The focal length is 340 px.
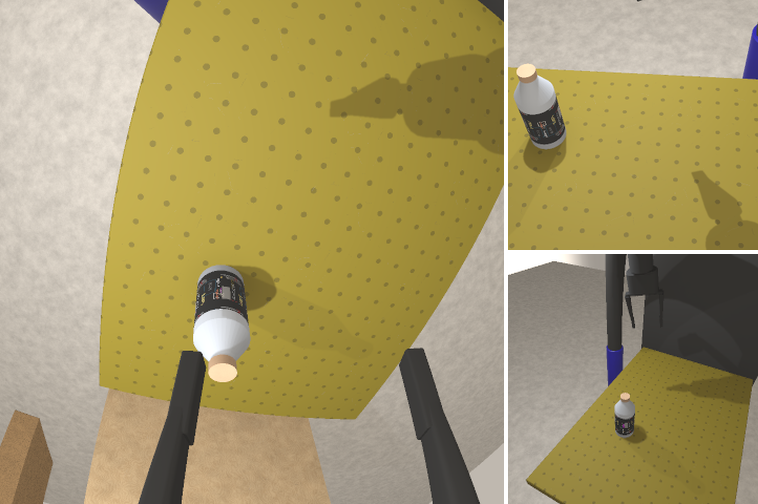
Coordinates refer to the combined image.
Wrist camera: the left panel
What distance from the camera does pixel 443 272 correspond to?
20.31 inches

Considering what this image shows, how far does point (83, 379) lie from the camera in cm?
183.5

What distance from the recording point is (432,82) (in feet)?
1.210

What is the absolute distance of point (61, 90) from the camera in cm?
110.9

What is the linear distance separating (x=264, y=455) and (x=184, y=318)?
0.520 metres

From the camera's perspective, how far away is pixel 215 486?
0.658 meters

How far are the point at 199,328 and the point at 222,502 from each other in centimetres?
54.5

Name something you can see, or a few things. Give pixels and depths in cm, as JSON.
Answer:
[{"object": "bottle", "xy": [221, 320], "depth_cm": 36.7}]

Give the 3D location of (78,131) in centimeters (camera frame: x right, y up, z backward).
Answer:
(-70.6, 48.3, -119.9)

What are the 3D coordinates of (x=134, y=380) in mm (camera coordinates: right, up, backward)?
(-220, -236, -571)

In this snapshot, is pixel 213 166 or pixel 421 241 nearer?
pixel 213 166

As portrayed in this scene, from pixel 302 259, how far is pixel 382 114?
0.231 metres

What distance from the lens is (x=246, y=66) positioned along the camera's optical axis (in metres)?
0.353

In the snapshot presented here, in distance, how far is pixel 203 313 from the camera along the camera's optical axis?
386mm

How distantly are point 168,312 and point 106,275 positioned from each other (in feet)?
0.359

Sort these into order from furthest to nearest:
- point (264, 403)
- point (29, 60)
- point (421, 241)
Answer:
point (29, 60) > point (264, 403) > point (421, 241)

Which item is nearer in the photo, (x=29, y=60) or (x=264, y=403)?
(x=264, y=403)

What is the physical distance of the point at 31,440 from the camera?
6.051 ft
